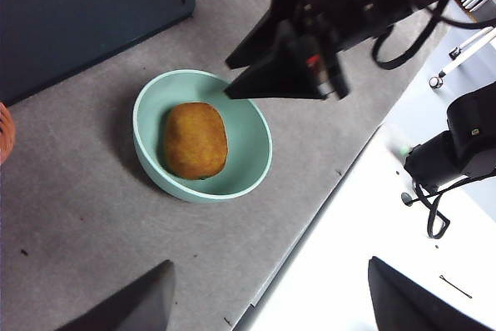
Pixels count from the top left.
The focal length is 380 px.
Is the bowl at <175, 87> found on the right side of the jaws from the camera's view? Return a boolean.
False
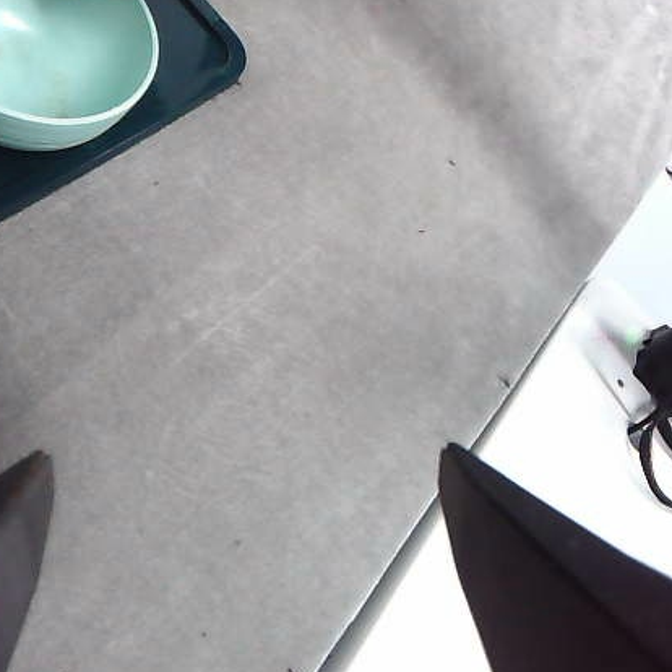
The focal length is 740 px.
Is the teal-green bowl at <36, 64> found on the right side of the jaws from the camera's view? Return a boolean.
False
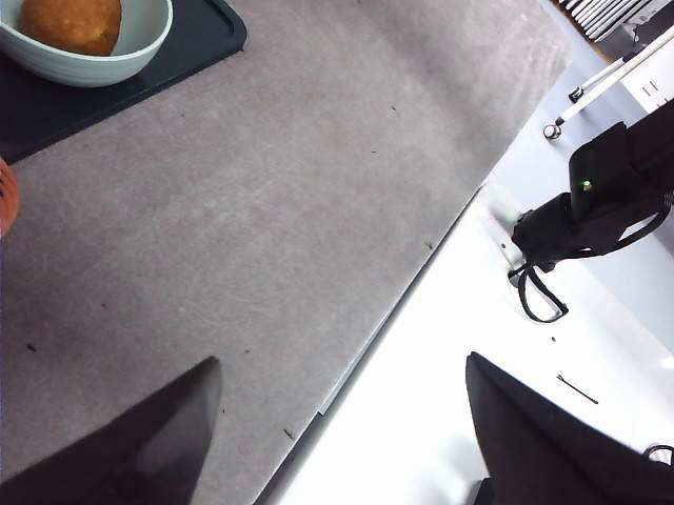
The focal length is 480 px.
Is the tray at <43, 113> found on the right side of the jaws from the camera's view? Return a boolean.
False
